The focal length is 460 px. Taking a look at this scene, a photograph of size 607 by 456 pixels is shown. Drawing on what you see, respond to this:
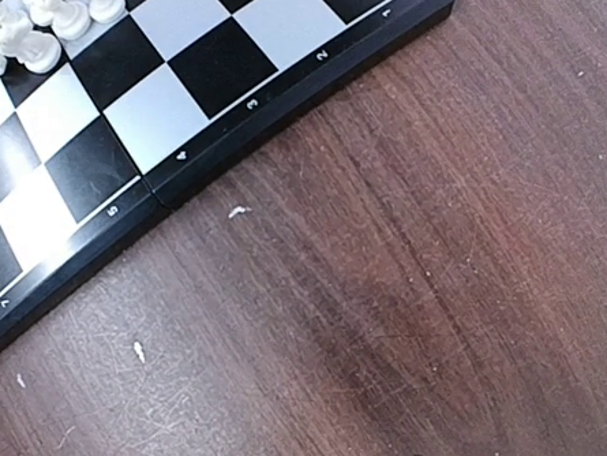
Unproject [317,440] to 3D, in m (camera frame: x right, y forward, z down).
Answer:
(0.006, 0.167, 0.082)

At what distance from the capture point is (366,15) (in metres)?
0.164

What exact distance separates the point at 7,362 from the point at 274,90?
168 mm

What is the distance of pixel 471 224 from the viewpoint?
17.1 centimetres

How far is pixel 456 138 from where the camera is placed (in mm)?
174

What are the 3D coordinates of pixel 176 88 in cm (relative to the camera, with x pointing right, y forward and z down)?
(-4.7, 16.5, -5.3)

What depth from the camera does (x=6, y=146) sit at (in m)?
0.167

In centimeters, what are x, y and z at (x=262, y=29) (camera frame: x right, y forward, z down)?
(-1.5, 16.5, -7.6)

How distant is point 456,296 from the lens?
16.9cm

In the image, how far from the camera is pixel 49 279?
16.2 centimetres

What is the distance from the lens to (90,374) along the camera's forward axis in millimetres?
173

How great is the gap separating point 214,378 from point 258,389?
1.8cm

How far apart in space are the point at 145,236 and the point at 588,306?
18.4 cm

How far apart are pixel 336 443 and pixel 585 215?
5.37 inches

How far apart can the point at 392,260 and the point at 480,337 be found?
0.047 metres

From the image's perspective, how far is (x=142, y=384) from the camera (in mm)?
172

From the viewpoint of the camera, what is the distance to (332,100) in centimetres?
17.8

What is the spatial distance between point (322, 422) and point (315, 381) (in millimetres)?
17
